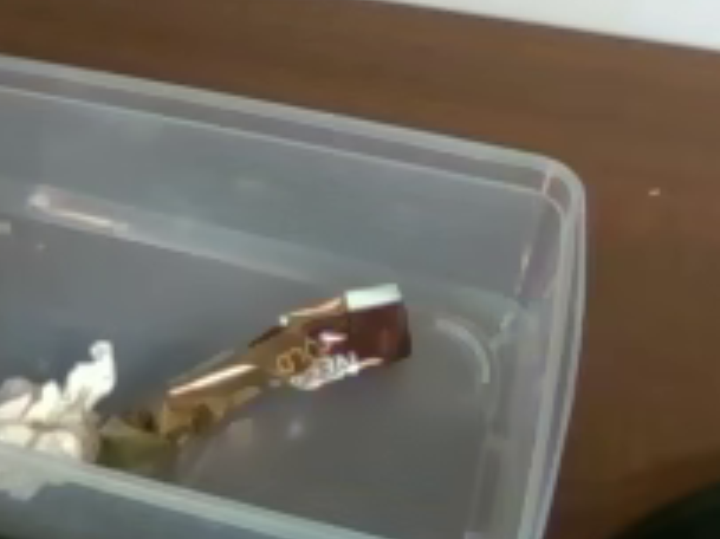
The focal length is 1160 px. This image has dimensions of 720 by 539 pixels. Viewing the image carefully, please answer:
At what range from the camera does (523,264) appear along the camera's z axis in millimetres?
517

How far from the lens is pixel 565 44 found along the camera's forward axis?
68.3cm

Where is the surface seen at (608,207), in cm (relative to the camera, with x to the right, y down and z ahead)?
(12.4, -3.2, 60.6)

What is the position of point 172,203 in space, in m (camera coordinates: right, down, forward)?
(-0.092, -0.032, 0.551)

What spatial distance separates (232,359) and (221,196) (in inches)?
3.43

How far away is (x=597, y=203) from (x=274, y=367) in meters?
0.209

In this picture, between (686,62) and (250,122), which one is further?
(686,62)

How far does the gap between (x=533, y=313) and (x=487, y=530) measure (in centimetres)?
9.1

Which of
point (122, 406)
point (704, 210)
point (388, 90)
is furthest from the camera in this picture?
point (388, 90)

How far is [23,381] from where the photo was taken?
18.97 inches

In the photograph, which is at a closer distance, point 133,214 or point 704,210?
point 133,214

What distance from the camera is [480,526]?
1.592 feet

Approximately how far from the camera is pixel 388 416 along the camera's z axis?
0.514 m

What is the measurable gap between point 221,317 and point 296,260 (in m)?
0.046

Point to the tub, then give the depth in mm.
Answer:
(505, 200), 492 mm

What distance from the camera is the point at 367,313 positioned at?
50.5 cm

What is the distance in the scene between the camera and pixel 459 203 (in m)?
0.502

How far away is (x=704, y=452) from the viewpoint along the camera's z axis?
1.708 ft

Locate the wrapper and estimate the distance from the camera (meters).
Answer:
[274,374], 0.493 meters
